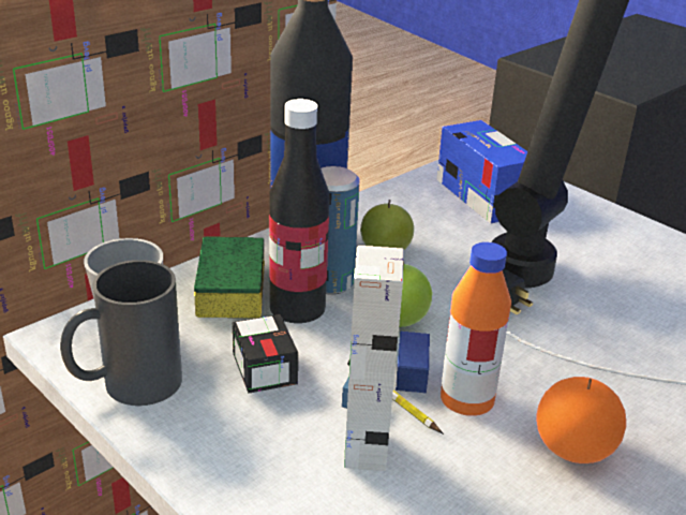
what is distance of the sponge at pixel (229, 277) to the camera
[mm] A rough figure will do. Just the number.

954

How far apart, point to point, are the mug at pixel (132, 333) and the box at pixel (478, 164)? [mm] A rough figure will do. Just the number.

534

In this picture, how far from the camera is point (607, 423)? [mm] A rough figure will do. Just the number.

756

